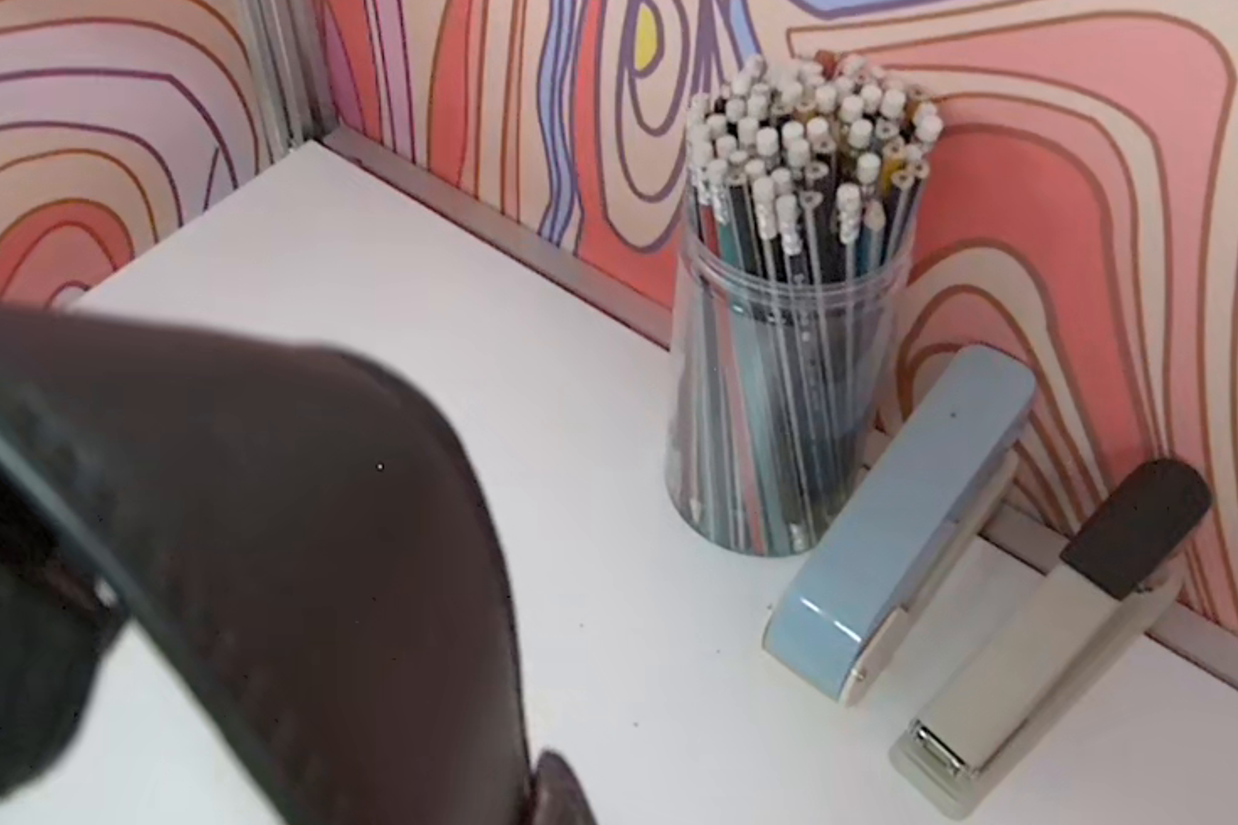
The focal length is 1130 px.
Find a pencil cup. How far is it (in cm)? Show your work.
Pixel: (779, 347)
Opposite edges: (675, 390), (874, 402)
Size in pixels = √((874 − 675)² + (402 − 390)²) = 199 px
Physical size ≈ 7.8 cm
Depth = focal length × physical size ÷ size in pixels = 1130 × 7.8 ÷ 199 = 44.3 cm
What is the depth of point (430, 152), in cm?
71.2
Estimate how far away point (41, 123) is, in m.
0.640
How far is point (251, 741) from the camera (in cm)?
7.0
